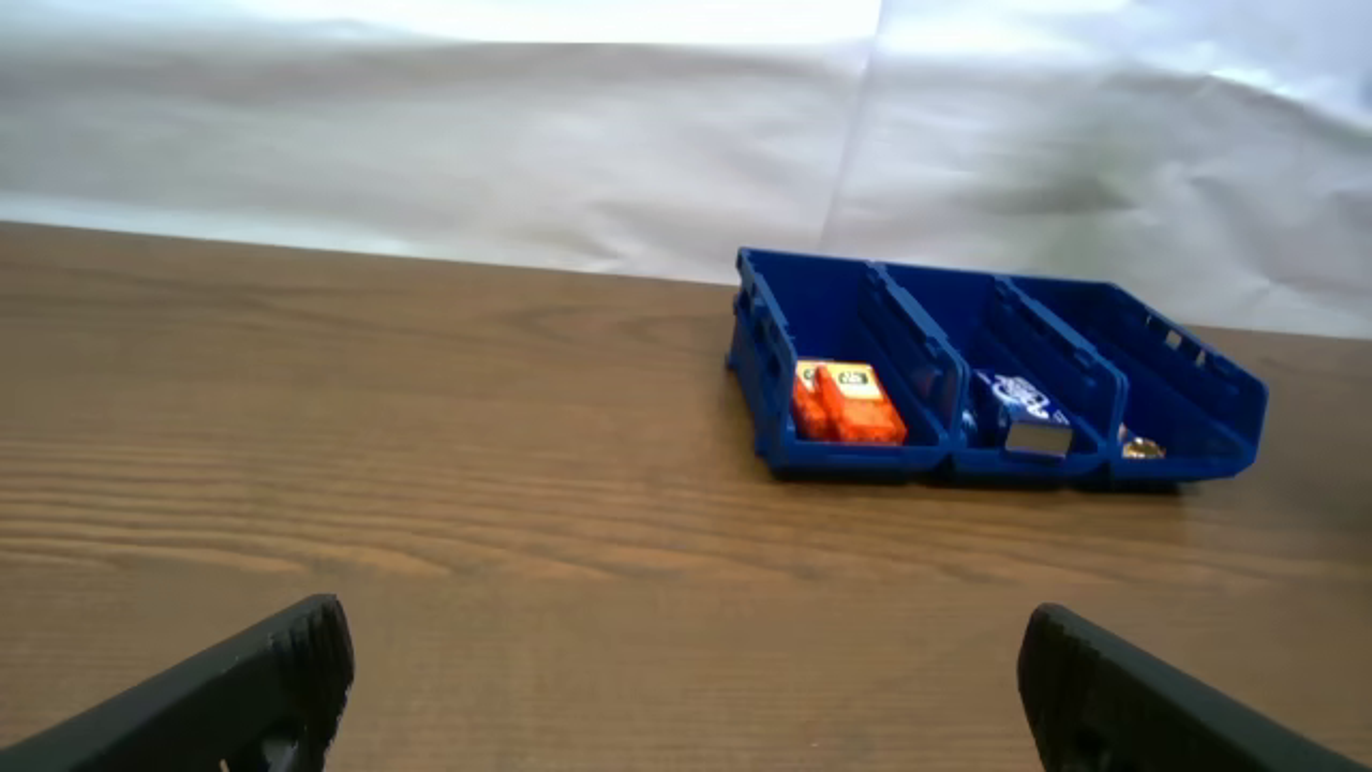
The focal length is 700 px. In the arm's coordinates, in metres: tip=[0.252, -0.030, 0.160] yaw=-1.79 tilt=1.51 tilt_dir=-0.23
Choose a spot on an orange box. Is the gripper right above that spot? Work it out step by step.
Orange box: pixel (865, 419)
Where the gripper would land: below the image
Error right in the image ≈ 0.108 m
Error up in the image ≈ 0.265 m
Image right, in the arm's axes = (cos(yaw), sin(yaw)) = (cos(-1.79), sin(-1.79)) = (-0.217, -0.976)
Image up, in the arm's axes = (-sin(yaw), cos(yaw)) = (0.976, -0.217)
Move = error right * image right + error up * image up = 0.108 * (-0.217, -0.976) + 0.265 * (0.976, -0.217) = (0.235, -0.163) m
New position = tip + move = (0.252, -0.030) + (0.235, -0.163) = (0.487, -0.193) m
Length of the move = sqrt(0.235^2 + (-0.163)^2) = 0.286 m
Lined up (within 0.02 m)? 0.286 >= 0.02, so no
